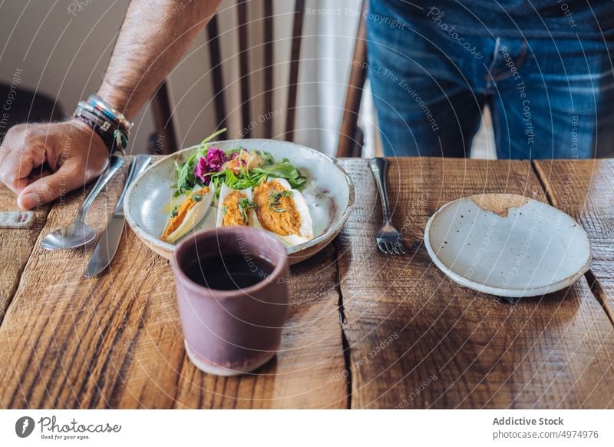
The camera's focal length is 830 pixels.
the ceramic cup or the ceramic plate located at column 310, row 164 in front: The ceramic cup.
the surface at column 580, row 44 or the empty ceramic dish in front: The empty ceramic dish.
the surface at column 239, row 331 or the metal fork in front: The surface at column 239, row 331.
the surface at column 319, row 335 or the metal spoon in front: The surface at column 319, row 335.
the metal knife or the surface at column 56, row 379 in front: The surface at column 56, row 379.
the ceramic cup located at column 232, row 311 distance from the metal fork located at column 387, row 229: 0.25 meters.
